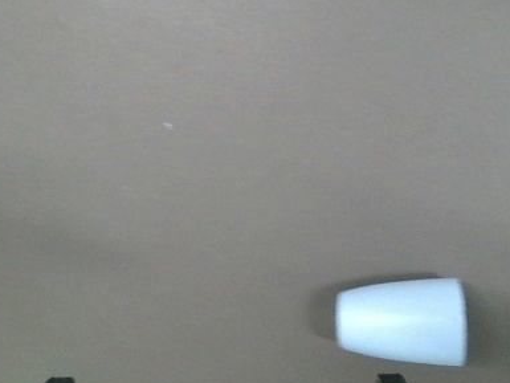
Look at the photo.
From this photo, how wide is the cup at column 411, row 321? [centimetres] approximately 7.0 centimetres
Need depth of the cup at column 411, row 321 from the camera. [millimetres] approximately 444 millimetres
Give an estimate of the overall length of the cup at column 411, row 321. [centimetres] approximately 11.0 centimetres
